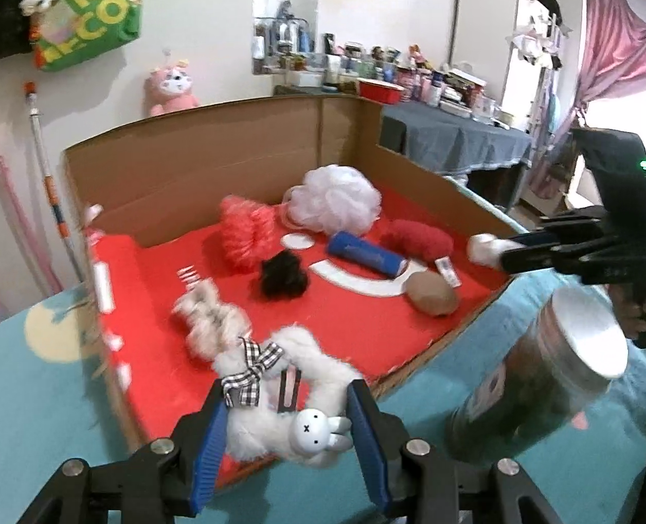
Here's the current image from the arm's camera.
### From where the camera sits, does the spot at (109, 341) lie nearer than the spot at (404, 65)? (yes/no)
Yes.

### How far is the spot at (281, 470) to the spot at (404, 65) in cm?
The spot at (281, 470) and the spot at (404, 65) are 171.2 cm apart.

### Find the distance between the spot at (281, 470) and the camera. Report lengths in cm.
The spot at (281, 470) appears at a camera distance of 15.7 cm.

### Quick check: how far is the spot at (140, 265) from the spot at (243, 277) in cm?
distance from the spot at (140, 265) to the spot at (243, 277) is roughly 10.1 cm

